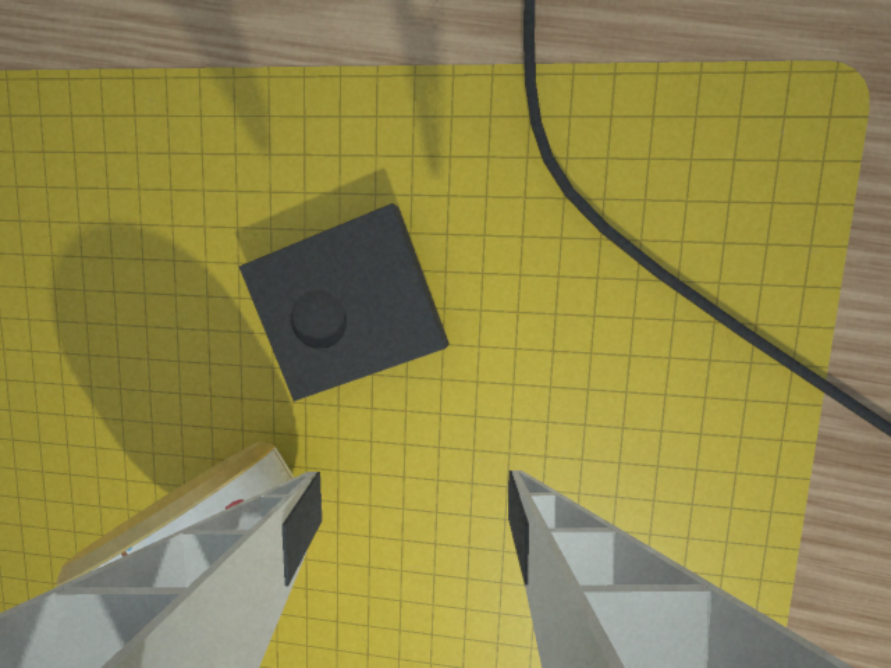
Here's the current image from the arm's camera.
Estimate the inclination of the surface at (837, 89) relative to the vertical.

Approximately 90 deg

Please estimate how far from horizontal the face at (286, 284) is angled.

Approximately 0 deg

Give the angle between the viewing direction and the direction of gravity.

Approximately 11 deg

